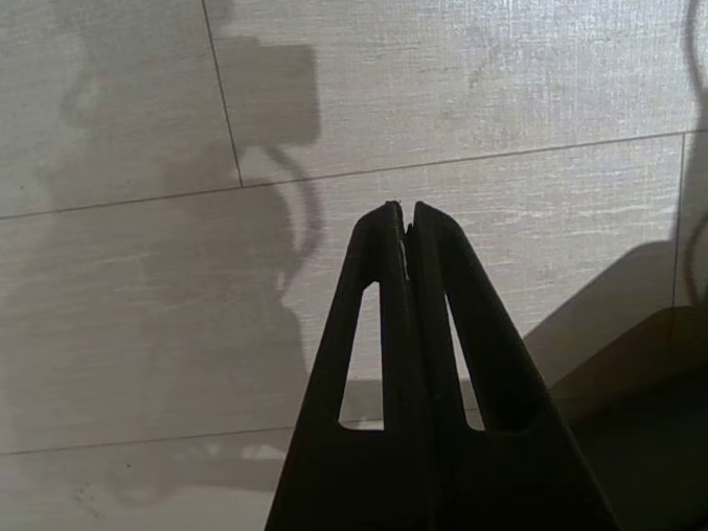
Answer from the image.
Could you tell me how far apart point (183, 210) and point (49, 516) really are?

about 12.4 in

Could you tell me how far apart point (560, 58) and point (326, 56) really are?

about 5.5 in

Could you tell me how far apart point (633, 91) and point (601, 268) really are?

about 4.7 in

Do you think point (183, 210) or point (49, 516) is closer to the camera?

point (183, 210)

